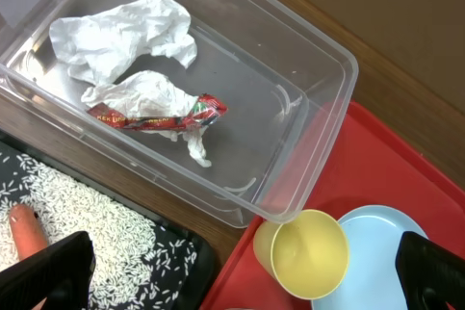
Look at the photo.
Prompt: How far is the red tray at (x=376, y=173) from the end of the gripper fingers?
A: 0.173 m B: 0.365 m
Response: B: 0.365 m

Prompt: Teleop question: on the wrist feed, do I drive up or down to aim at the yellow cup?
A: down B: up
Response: A: down

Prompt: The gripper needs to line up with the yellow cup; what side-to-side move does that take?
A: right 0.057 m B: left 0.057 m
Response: A: right 0.057 m

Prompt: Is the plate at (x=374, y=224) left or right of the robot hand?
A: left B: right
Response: B: right

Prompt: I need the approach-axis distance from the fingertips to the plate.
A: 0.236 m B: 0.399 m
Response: A: 0.236 m

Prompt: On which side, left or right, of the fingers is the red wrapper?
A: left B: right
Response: A: left

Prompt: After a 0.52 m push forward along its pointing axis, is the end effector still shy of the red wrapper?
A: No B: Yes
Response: A: No

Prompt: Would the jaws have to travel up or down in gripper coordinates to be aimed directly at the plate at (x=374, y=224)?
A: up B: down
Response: B: down

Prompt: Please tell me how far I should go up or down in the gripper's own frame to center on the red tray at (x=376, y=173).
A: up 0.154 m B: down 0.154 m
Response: B: down 0.154 m

